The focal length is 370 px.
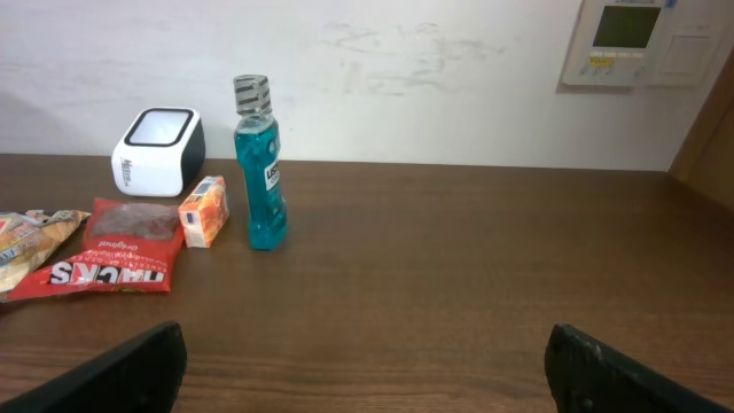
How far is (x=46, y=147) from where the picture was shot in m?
0.611

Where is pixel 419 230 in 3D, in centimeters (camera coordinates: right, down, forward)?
(6.8, 3.0, 45.7)

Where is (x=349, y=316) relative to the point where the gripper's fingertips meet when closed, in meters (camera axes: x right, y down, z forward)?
(-0.013, 0.063, 0.233)

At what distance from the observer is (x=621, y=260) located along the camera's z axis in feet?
1.370

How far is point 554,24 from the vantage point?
1.732 feet

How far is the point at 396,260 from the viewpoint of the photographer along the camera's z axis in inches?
15.79

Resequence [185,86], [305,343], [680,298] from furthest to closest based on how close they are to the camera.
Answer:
[185,86] → [680,298] → [305,343]

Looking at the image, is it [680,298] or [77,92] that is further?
[77,92]

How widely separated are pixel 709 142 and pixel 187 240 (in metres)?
0.775

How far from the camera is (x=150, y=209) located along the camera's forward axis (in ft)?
1.354

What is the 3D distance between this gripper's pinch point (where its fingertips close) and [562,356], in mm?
48

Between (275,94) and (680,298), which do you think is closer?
(680,298)

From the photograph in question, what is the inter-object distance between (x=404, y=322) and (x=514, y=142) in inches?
16.67

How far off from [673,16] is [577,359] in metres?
0.664

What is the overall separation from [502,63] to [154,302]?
545mm

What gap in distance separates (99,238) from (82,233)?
0.097 metres

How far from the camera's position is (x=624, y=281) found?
385 millimetres

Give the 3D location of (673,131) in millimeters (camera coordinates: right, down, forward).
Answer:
(519, -124, 617)

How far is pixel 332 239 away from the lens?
43.1 cm

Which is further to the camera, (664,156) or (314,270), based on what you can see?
(664,156)

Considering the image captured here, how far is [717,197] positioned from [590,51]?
30.3cm

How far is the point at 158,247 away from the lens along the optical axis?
36.4 cm

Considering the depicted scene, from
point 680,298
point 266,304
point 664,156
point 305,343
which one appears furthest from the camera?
point 664,156

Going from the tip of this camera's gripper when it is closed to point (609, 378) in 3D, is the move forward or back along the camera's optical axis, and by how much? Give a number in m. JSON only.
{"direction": "back", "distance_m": 0.024}

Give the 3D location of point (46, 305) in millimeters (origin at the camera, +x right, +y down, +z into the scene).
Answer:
(-279, 88, 323)

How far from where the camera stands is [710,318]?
345 millimetres

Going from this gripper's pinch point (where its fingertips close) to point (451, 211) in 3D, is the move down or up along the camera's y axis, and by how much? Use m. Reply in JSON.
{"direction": "up", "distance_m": 0.026}
